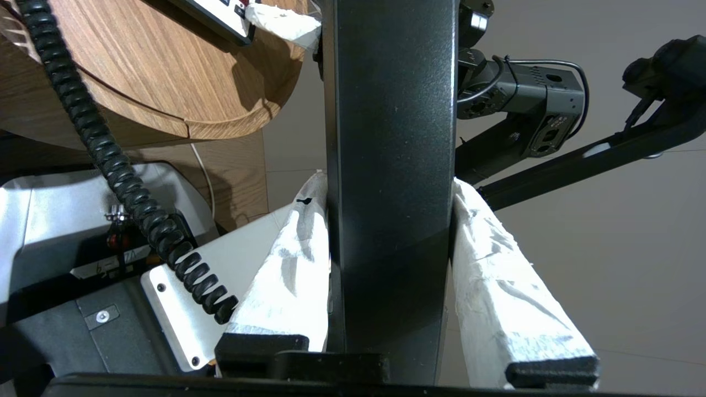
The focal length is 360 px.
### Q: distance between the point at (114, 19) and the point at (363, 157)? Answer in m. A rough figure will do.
approx 0.27 meters

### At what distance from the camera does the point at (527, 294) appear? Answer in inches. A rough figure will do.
3 inches, roughly.

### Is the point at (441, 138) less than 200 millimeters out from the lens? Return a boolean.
True

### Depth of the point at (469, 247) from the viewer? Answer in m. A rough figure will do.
Estimated at 0.10 meters.

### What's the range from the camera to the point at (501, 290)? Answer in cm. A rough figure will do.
8 centimeters.

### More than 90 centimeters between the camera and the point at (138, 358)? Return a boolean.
False

